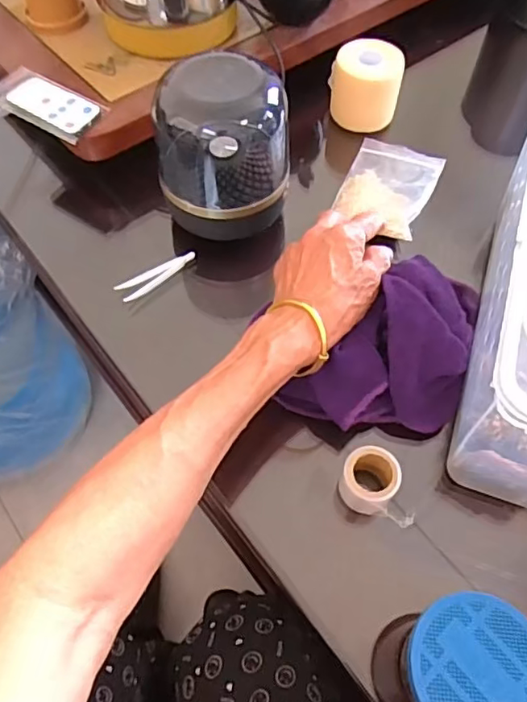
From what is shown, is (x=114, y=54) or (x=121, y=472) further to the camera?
(x=114, y=54)

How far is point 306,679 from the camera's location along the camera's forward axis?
0.351 m

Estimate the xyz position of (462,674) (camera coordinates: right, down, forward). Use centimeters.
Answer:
(9.8, 15.9, 27.3)

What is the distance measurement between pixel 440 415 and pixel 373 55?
0.359 meters

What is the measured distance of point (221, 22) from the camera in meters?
0.541

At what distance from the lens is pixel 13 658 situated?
22.3 centimetres

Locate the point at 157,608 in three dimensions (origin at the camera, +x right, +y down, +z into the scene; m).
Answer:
(-0.146, 0.355, 0.767)

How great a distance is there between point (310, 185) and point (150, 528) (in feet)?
2.114

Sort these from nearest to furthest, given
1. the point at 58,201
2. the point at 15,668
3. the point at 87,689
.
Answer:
the point at 15,668 < the point at 87,689 < the point at 58,201

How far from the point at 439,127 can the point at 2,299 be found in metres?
0.675

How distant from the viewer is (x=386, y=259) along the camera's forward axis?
16.53 inches

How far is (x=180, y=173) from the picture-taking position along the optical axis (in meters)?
0.441

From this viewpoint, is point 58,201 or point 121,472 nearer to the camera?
point 121,472

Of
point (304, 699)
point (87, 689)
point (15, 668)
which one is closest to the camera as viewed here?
point (15, 668)

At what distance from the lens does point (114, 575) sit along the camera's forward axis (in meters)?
0.267

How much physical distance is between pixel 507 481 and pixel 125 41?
51.1 cm

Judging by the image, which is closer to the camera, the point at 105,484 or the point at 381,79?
the point at 105,484

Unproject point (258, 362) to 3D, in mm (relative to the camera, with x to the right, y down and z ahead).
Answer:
(-3, 7, 339)

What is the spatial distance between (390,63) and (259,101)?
0.621ft

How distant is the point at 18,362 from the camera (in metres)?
0.701

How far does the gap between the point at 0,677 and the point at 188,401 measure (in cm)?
15.7

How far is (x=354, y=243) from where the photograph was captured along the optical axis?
39.2cm

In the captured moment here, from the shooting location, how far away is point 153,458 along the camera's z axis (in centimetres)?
29.5
